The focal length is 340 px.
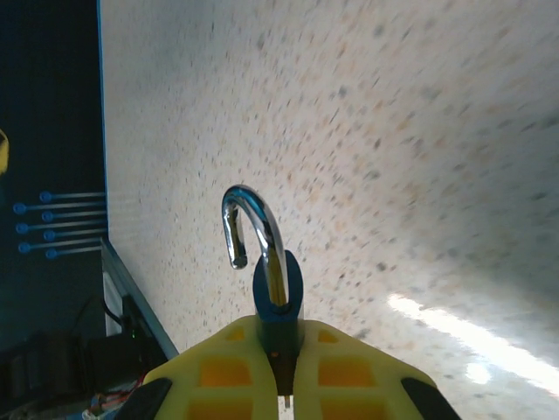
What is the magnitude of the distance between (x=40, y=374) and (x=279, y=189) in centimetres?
34.3

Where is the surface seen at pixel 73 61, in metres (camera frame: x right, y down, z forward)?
(-0.352, -0.258, 0.574)

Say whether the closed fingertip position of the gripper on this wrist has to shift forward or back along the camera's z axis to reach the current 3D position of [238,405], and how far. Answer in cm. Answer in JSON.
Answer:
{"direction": "back", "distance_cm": 3.5}

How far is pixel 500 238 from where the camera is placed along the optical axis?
3.97 inches

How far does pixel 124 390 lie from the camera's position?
0.423 meters

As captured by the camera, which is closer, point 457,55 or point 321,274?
point 457,55

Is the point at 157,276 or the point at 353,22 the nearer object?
the point at 353,22

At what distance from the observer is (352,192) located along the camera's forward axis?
146 millimetres

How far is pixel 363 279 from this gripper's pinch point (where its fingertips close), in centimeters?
6.2

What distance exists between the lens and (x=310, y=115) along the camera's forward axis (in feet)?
0.533

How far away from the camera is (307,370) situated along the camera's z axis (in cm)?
6.6

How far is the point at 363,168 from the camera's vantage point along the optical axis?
14.0 cm

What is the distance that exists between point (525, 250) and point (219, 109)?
0.643ft

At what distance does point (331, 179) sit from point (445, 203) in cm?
5.4

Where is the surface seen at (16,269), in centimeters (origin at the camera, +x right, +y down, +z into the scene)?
(-48.0, 10.1, 61.4)

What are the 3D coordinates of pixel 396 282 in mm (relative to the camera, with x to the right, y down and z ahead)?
(45, 26, 132)

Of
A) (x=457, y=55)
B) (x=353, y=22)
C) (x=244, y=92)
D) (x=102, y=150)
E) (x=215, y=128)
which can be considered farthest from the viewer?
(x=102, y=150)

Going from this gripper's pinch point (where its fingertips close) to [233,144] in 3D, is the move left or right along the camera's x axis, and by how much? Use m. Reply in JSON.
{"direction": "left", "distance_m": 0.032}

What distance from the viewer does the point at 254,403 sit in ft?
0.185

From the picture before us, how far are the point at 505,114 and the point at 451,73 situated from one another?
0.88 inches

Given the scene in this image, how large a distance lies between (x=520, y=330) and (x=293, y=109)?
0.426ft

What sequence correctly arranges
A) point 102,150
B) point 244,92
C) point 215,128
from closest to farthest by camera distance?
point 244,92, point 215,128, point 102,150

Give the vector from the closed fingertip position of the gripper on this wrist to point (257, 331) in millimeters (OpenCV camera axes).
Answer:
(-7, -7, -12)

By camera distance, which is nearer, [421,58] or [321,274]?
[421,58]

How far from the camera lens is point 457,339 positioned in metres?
0.114

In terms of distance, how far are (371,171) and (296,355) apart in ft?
0.281

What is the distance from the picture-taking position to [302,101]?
166 millimetres
